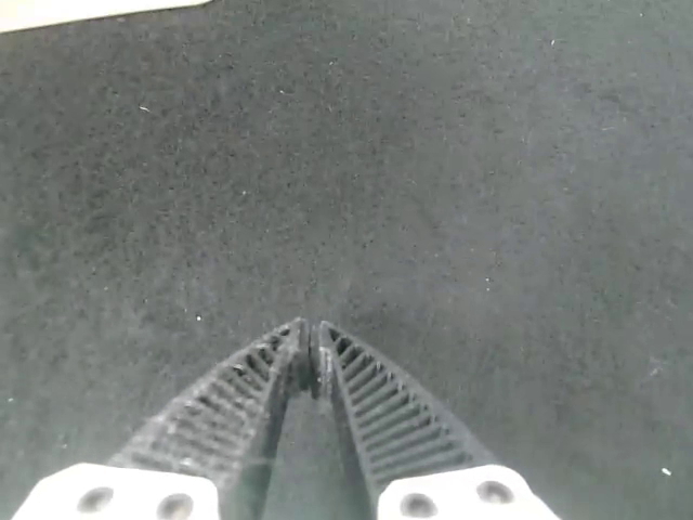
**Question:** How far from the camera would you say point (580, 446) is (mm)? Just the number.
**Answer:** 165

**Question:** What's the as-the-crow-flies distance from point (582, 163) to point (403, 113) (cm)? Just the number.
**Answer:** 7.2

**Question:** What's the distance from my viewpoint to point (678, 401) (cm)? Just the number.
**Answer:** 17.2

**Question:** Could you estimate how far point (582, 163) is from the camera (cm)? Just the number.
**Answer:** 19.3

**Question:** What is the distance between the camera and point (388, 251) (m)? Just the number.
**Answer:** 0.177

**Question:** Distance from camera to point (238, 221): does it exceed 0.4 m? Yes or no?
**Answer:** No.

